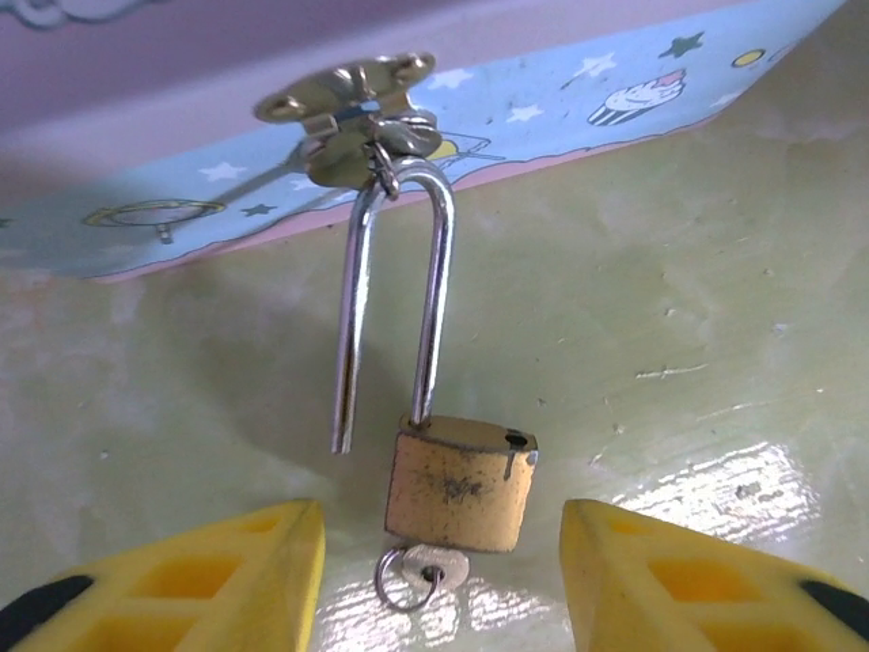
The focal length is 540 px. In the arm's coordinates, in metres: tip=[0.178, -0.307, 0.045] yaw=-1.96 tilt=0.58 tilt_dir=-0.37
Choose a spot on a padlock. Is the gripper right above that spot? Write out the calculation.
Padlock: at (462, 482)
Going straight down, the gripper lands at: (441, 475)
Gap right in the picture ≈ 0.004 m
Gap up in the picture ≈ -0.002 m
Picture right, in the arm's axes = (cos(yaw), sin(yaw)) = (cos(-1.96), sin(-1.96)) = (-0.379, -0.925)
Picture up, in the arm's axes = (-sin(yaw), cos(yaw)) = (0.925, -0.379)
Move = gap right × picture right + gap up × picture up = 0.004 × (-0.379, -0.925) + (-0.002) × (0.925, -0.379) = (-0.003, -0.003) m
Goal = tip + move = (0.178, -0.307) + (-0.003, -0.003) = (0.175, -0.310) m
Length of the move = √((-0.003)² + (-0.003)²) = 0.004 m
Lined up (within 0.02 m)? 0.004 < 0.02, so yes
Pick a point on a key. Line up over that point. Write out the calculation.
Key: at (432, 568)
Going straight down, the gripper lands at: (441, 475)
Gap right in the picture ≈ -0.003 m
Gap up in the picture ≈ -0.025 m
Picture right, in the arm's axes = (cos(yaw), sin(yaw)) = (cos(-1.96), sin(-1.96)) = (-0.379, -0.925)
Picture up, in the arm's axes = (-sin(yaw), cos(yaw)) = (0.925, -0.379)
Move = gap right × picture right + gap up × picture up = -0.003 × (-0.379, -0.925) + (-0.025) × (0.925, -0.379) = (-0.022, 0.012) m
Goal = tip + move = (0.178, -0.307) + (-0.022, 0.012) = (0.156, -0.295) m
Length of the move = √((-0.022)² + 0.012²) = 0.025 m
Lined up to begin with (within 0.02 m)? 0.025 ≥ 0.02, so no
